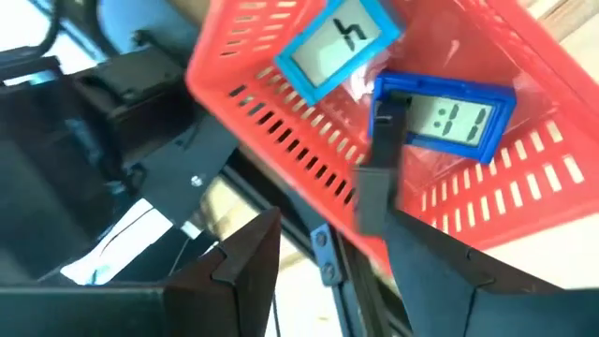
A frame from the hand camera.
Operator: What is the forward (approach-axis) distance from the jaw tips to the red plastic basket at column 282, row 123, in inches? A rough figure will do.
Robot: 3 in.
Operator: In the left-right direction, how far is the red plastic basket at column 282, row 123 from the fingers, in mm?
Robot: Left 21 mm.
